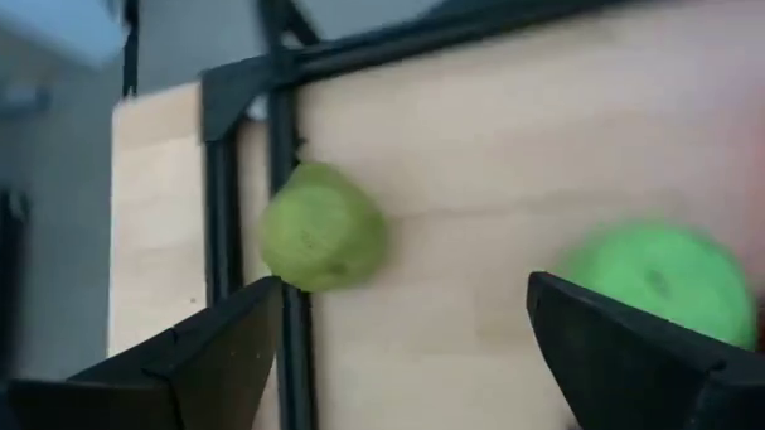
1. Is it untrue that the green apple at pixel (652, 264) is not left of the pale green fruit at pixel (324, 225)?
no
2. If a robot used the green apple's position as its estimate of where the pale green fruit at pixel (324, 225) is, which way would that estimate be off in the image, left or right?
right
